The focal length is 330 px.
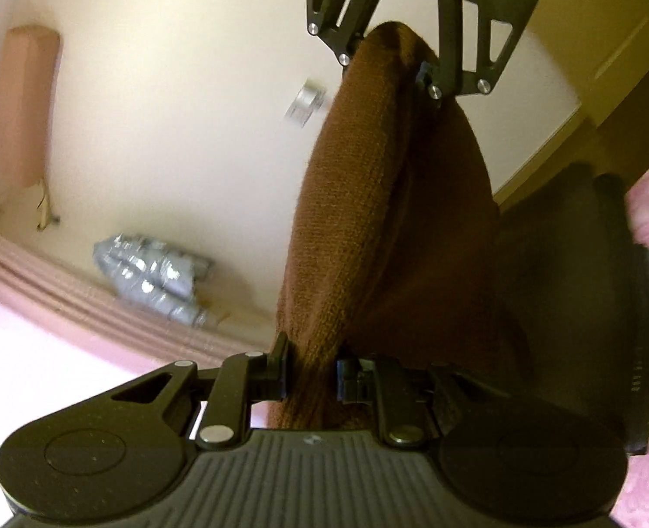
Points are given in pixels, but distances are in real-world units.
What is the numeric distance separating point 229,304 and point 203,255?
1.241 feet

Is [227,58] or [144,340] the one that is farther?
[144,340]

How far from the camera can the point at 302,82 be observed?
100.7 centimetres

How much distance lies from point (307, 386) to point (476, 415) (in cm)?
6.4

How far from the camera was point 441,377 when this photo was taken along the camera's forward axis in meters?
0.086

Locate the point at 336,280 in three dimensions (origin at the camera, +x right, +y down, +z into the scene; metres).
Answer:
(0.004, 0.006, 0.106)

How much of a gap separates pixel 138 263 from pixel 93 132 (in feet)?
2.233

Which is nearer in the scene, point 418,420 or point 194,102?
point 418,420

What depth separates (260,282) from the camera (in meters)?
1.678

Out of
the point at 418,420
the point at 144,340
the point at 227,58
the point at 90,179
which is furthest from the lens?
the point at 144,340

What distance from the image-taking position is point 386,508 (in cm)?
4.1

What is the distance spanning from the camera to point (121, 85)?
36.86 inches

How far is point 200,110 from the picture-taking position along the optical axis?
1.055 meters

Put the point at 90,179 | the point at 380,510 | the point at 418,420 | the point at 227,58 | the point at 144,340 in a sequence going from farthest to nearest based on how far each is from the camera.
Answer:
1. the point at 144,340
2. the point at 90,179
3. the point at 227,58
4. the point at 418,420
5. the point at 380,510

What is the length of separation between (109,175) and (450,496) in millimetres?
1588

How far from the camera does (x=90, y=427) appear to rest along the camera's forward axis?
0.050m

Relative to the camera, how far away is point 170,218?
4.528ft

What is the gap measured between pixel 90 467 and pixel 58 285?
2.049 metres

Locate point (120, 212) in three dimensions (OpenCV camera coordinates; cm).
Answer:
(-98.5, -25.1, 133.4)

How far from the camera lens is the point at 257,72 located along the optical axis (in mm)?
975

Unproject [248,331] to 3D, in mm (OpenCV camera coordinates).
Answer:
(-470, 421, 1949)

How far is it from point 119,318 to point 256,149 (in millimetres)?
1201

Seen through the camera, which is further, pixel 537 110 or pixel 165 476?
pixel 537 110
